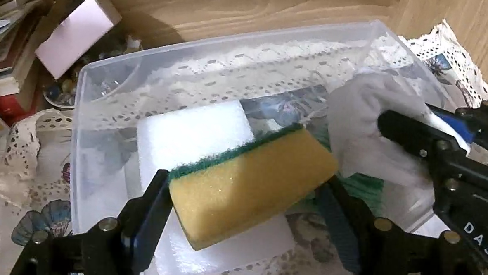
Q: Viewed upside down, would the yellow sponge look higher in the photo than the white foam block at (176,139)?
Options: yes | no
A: yes
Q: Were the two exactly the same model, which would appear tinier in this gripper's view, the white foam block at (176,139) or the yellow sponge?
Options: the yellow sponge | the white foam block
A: the white foam block
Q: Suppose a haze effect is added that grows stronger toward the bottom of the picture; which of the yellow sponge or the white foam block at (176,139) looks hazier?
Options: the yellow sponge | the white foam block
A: the yellow sponge
